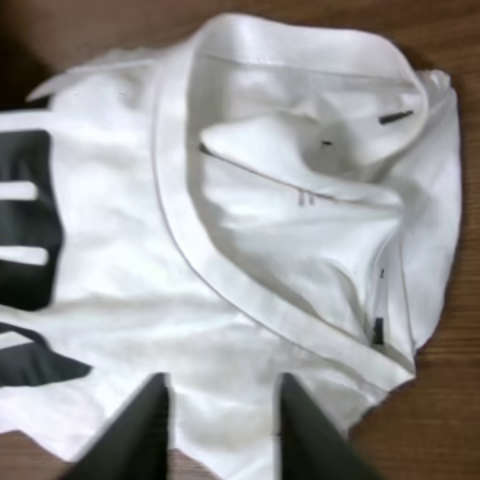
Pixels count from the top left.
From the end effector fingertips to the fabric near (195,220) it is 0.078 m.
